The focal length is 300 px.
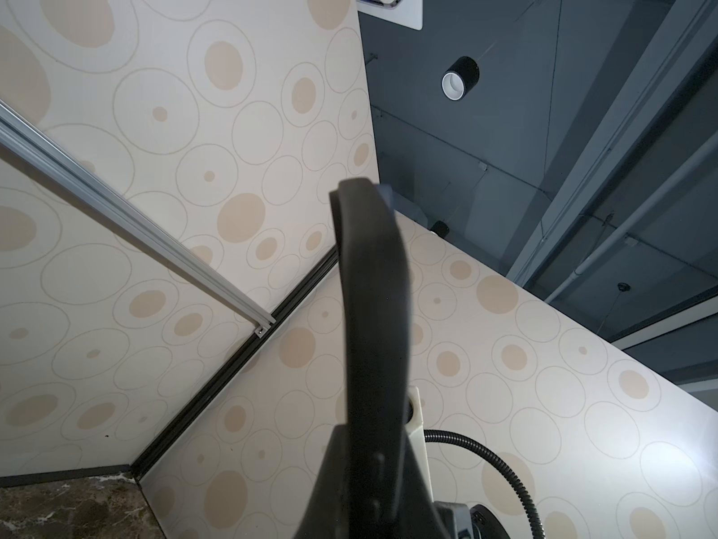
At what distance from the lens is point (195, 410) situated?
780 millimetres

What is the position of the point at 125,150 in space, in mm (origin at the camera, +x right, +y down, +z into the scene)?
(-315, -151, 416)

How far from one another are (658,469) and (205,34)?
107.8 centimetres

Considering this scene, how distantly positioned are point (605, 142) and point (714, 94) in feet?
1.661

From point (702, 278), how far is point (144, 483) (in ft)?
12.242

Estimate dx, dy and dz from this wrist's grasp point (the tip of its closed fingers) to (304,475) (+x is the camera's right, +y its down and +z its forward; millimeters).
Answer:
(-127, 394, 605)

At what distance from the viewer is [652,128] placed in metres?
1.964

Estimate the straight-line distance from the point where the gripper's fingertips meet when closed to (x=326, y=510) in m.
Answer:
0.033

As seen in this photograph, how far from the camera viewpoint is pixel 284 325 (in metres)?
0.869

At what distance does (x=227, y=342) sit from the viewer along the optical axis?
0.782 meters

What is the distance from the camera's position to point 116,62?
0.364 meters

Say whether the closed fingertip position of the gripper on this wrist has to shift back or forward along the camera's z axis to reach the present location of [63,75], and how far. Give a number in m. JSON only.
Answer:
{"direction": "forward", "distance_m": 0.245}

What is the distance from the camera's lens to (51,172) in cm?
35.2

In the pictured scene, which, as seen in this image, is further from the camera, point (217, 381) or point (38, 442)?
point (217, 381)

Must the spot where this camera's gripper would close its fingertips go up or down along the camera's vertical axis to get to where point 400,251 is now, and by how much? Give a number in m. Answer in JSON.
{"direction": "up", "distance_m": 0.054}

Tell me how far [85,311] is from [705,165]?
10.041 ft

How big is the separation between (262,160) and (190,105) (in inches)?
6.00

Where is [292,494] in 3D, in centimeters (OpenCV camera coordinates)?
(-15.0, 47.8, 68.7)

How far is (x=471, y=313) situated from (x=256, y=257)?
0.560m

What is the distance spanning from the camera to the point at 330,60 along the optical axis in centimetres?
58.0

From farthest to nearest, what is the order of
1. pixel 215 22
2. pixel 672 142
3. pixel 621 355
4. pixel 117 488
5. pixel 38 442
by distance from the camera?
pixel 672 142, pixel 621 355, pixel 117 488, pixel 38 442, pixel 215 22

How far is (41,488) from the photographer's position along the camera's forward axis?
1.716 ft

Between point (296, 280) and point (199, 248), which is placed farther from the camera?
point (296, 280)

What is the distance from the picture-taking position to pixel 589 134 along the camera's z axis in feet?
7.352

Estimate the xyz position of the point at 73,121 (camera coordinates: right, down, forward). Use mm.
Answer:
(-336, -163, 364)

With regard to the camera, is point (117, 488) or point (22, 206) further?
point (117, 488)

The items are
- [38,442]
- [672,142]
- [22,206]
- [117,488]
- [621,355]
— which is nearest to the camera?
[22,206]
